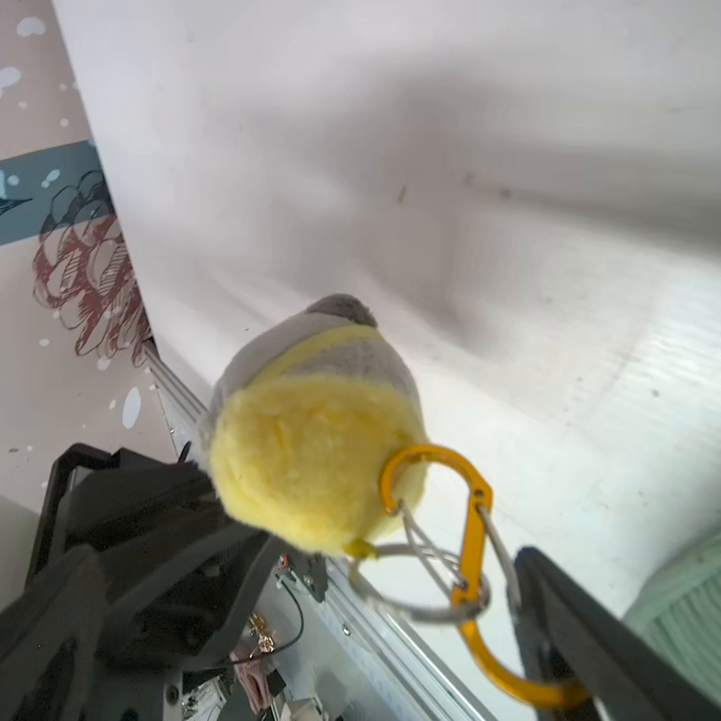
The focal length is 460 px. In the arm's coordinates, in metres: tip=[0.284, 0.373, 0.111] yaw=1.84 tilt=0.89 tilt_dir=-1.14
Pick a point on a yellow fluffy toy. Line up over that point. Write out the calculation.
Yellow fluffy toy: at (336, 438)
Going straight down, the gripper lands at: (554, 360)
Gap right in the picture ≈ -0.008 m
Gap up in the picture ≈ 0.021 m, after correcting for the viewing angle (in raw pixels, the point is below the landing spot)
Picture right, in the arm's axes = (cos(yaw), sin(yaw)) = (cos(1.84), sin(1.84)) = (-0.266, 0.964)
Picture up, in the arm's axes = (-sin(yaw), cos(yaw)) = (-0.964, -0.266)
Move = gap right * picture right + gap up * picture up = -0.008 * (-0.266, 0.964) + 0.021 * (-0.964, -0.266) = (-0.018, -0.013) m
Target = tip + move = (0.284, 0.373) + (-0.018, -0.013) = (0.266, 0.360) m
Length of the move = sqrt((-0.018)^2 + (-0.013)^2) = 0.022 m
Lined up already (within 0.02 m)? 0.022 >= 0.02, so no
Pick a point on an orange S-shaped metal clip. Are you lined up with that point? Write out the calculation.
Orange S-shaped metal clip: at (562, 694)
Going straight down, the gripper lands at: (554, 360)
Gap right in the picture ≈ 0.043 m
Gap up in the picture ≈ -0.001 m
Picture right, in the arm's axes = (cos(yaw), sin(yaw)) = (cos(1.84), sin(1.84)) = (-0.266, 0.964)
Picture up, in the arm's axes = (-sin(yaw), cos(yaw)) = (-0.964, -0.266)
Move = gap right * picture right + gap up * picture up = 0.043 * (-0.266, 0.964) + (-0.001) * (-0.964, -0.266) = (-0.010, 0.042) m
Target = tip + move = (0.284, 0.373) + (-0.010, 0.042) = (0.274, 0.415) m
Length of the move = sqrt((-0.010)^2 + 0.042^2) = 0.043 m
Lined up (within 0.02 m)? 0.043 >= 0.02, so no
